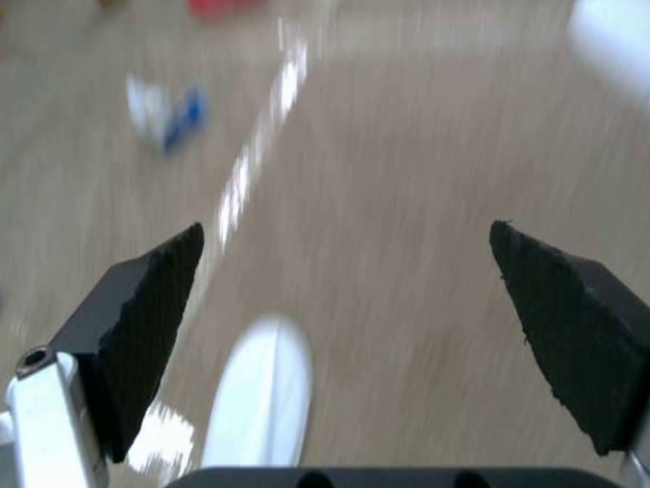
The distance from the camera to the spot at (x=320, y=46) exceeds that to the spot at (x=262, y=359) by 9 inches.
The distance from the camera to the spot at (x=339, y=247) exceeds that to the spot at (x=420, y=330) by 3 inches.
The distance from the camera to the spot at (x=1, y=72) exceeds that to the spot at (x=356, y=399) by 29 inches.
